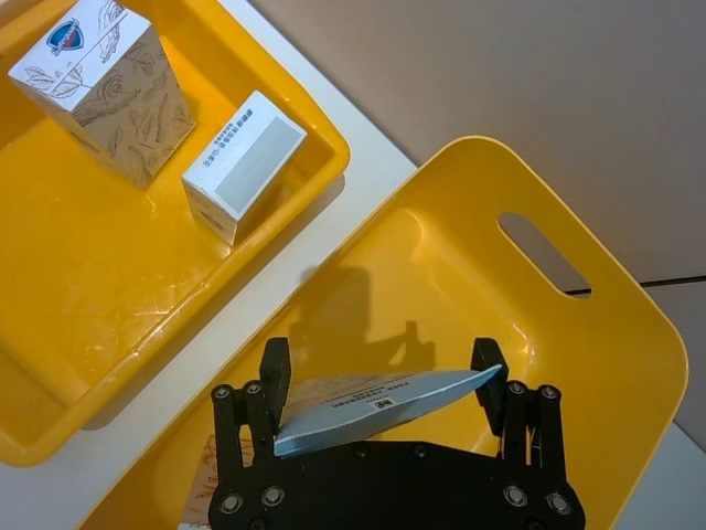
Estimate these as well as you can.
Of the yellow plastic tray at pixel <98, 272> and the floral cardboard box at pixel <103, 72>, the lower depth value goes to the floral cardboard box.
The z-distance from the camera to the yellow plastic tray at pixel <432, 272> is 35 cm.
